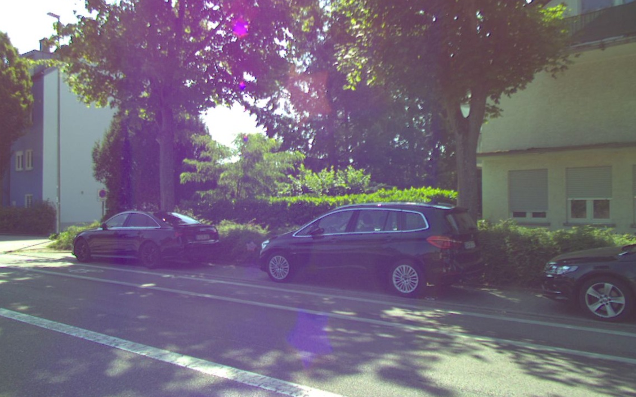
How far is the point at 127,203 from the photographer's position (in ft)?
80.4

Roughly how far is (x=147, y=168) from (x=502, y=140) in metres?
13.8

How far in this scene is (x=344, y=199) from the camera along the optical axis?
22833mm

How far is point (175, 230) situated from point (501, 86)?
7903 mm

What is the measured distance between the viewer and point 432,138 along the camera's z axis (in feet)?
143

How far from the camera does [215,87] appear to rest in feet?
57.8

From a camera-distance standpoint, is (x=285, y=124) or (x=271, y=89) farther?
(x=285, y=124)

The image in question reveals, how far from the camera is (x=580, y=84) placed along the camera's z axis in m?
18.5

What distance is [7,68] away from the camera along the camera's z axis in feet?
96.9

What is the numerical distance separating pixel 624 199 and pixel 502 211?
3.55 m

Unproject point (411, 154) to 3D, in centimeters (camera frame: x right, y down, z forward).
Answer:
(584, -274, 3700)

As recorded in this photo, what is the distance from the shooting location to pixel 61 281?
36.3 feet

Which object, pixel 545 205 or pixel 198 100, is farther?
pixel 545 205

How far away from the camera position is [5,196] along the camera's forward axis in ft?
110

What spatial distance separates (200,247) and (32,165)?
23475mm

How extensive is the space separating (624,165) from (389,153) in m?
19.5

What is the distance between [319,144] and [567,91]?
16741mm

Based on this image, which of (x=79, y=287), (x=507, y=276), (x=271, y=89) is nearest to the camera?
(x=79, y=287)

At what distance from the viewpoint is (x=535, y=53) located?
39.5 ft

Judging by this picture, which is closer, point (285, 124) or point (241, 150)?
point (241, 150)

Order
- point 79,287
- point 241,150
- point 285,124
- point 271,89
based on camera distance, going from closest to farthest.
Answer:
1. point 79,287
2. point 271,89
3. point 241,150
4. point 285,124

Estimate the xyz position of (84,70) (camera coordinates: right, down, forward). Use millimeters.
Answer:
(-7036, -3751, 16084)

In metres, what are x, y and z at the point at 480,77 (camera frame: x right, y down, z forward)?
(3.28, -2.41, 12.06)
